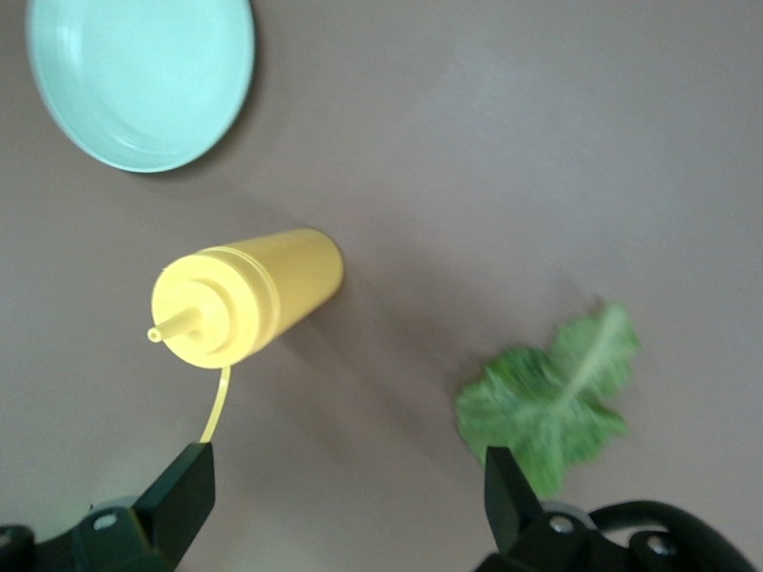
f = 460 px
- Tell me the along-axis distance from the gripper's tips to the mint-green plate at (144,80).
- 25.5 centimeters
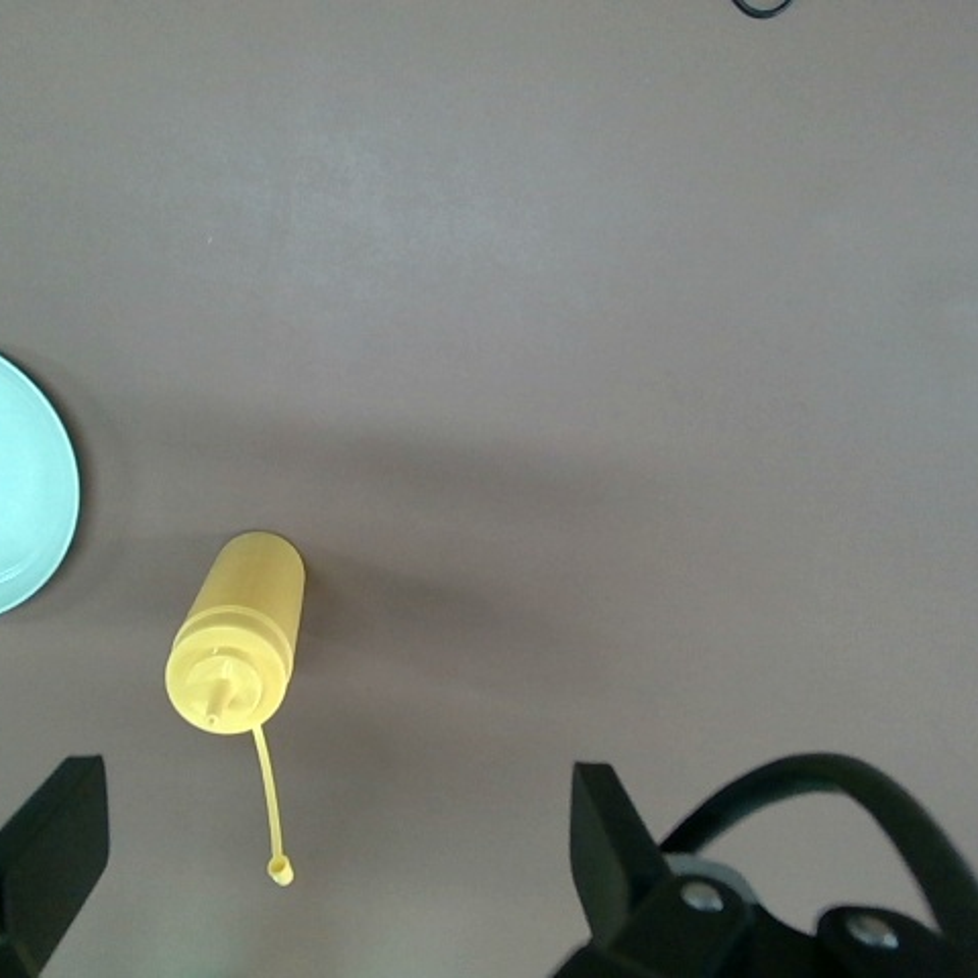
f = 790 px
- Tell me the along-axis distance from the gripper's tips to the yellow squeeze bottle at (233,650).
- 23.9 centimeters
